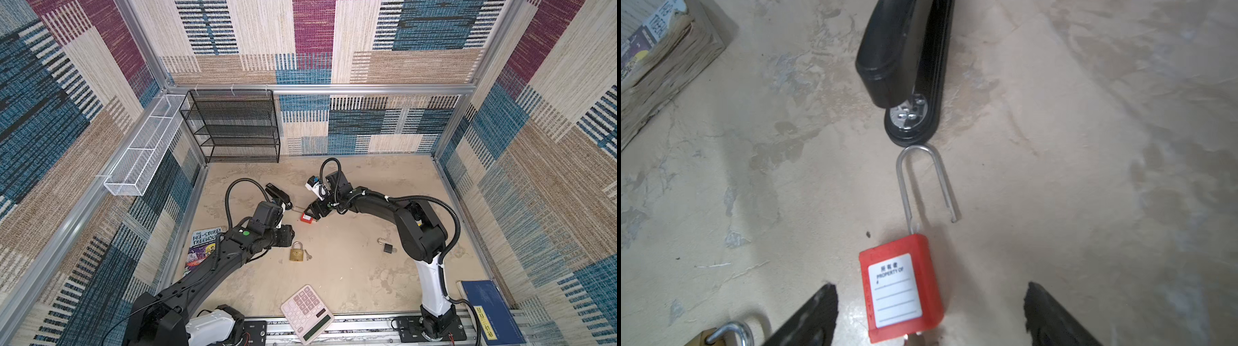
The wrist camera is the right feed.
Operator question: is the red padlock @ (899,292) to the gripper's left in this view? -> yes
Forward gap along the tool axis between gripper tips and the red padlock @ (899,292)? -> Looks like 2 centimetres.
